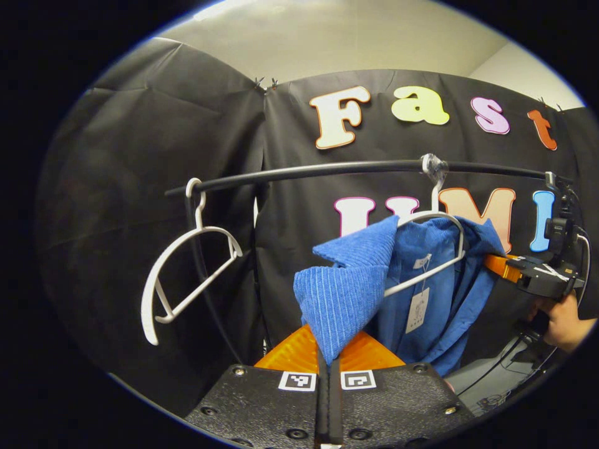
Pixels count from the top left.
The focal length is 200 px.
Seen from the camera, the black rail at pixel (334, 169) lies at a depth of 24 cm.
A string stretched from point (283, 335) to the black rail at pixel (334, 169) would measure 90 cm.
Point (287, 333) and point (370, 105) are 119 cm apart.
